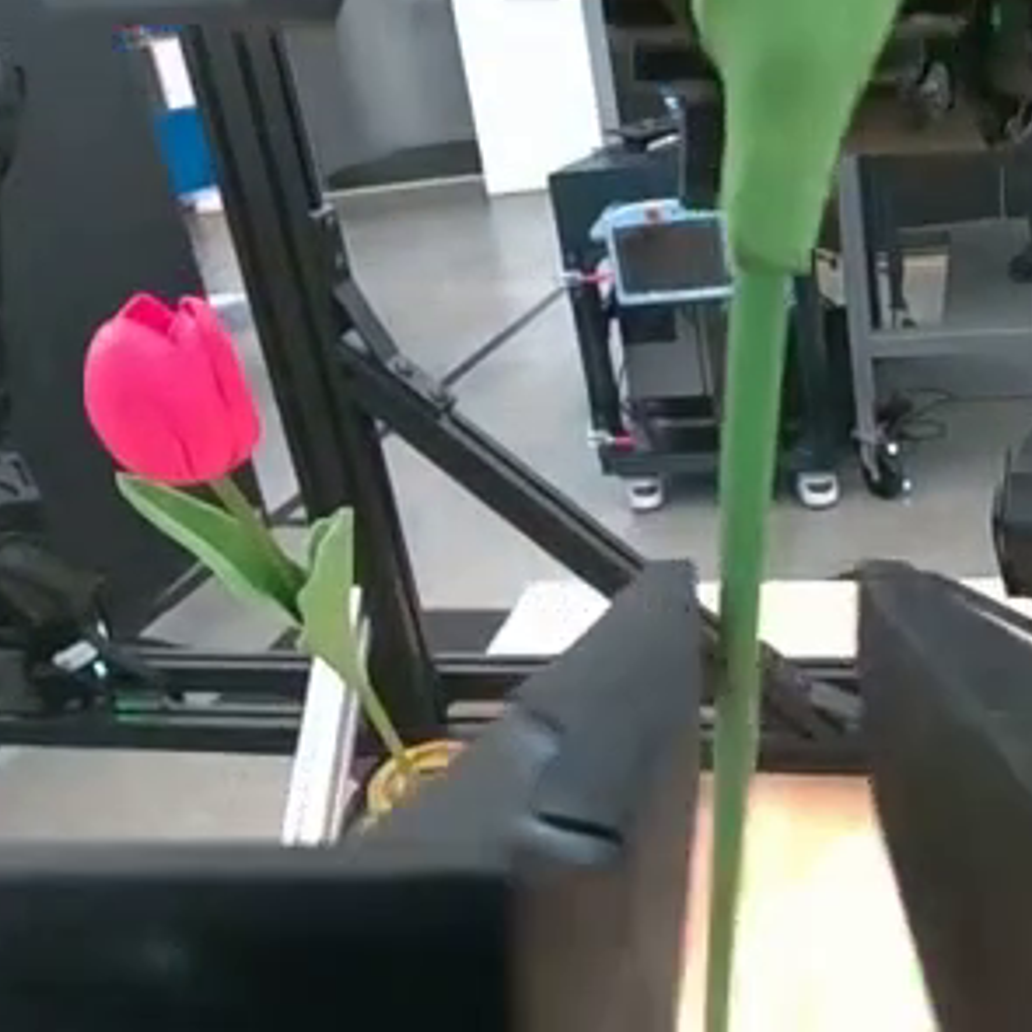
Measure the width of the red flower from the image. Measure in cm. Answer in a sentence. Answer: The real-world width of the red flower is close to 3.7 centimetres.
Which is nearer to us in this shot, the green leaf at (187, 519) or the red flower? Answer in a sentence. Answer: Between the red flower and the green leaf at (187, 519), the nearer to the camera turns out to be the red flower.
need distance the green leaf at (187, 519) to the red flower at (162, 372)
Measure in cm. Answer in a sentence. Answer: The distance separating the green leaf at (187, 519) and the red flower at (162, 372) is roughly 5.8 centimetres.
